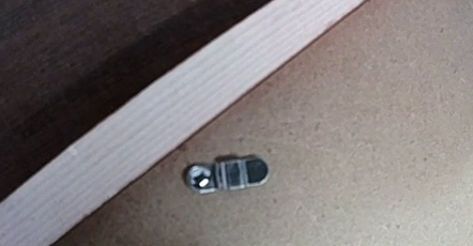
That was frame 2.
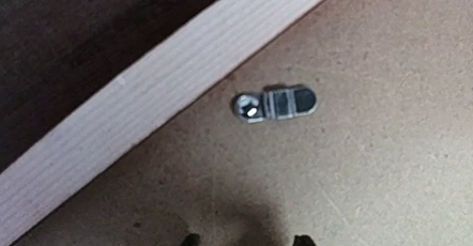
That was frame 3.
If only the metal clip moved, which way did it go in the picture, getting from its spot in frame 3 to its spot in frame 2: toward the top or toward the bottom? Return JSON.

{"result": "toward the bottom"}

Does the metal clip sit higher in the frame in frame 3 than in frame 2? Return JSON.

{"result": "yes"}

